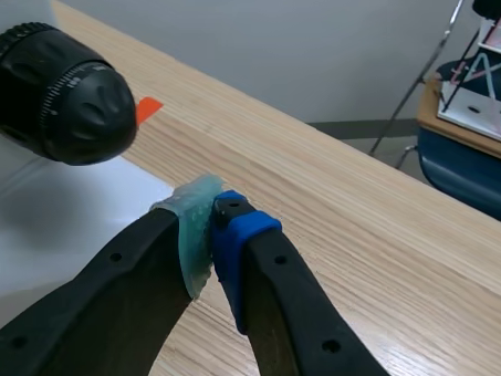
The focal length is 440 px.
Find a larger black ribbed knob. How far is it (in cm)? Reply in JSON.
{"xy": [24, 85], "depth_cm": 17.3}
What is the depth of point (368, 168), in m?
0.38
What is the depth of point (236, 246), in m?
0.10
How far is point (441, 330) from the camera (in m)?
0.29
